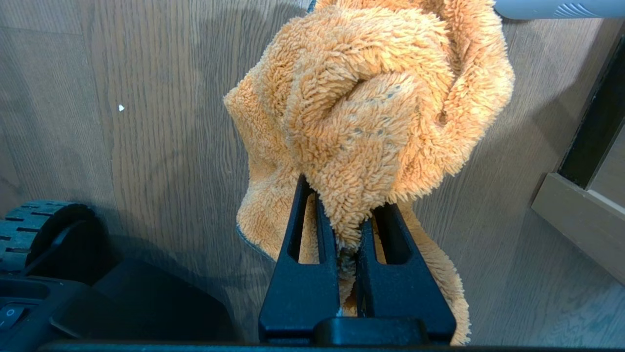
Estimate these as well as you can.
deeper of pixel 241,327 and pixel 599,230: pixel 241,327
deeper of pixel 472,286 and pixel 114,71: pixel 472,286
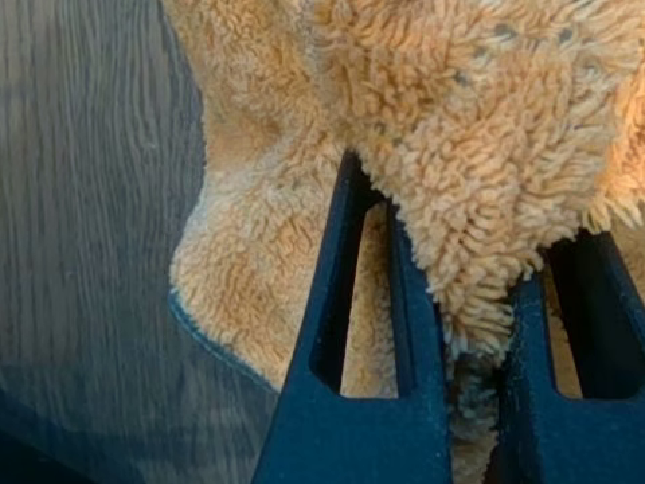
deeper of pixel 73,481 and pixel 71,96: pixel 73,481
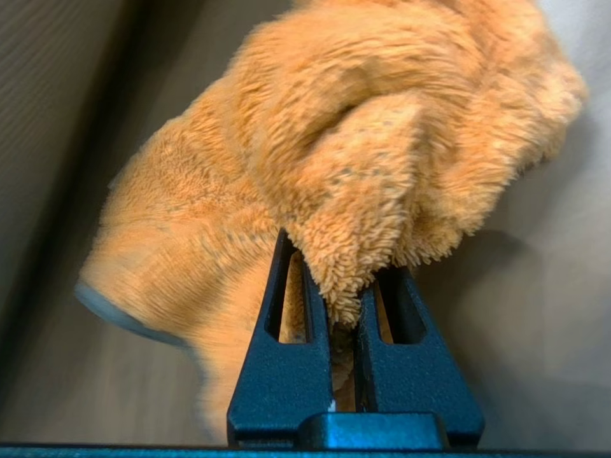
deeper of pixel 137,360 and pixel 477,267: pixel 137,360
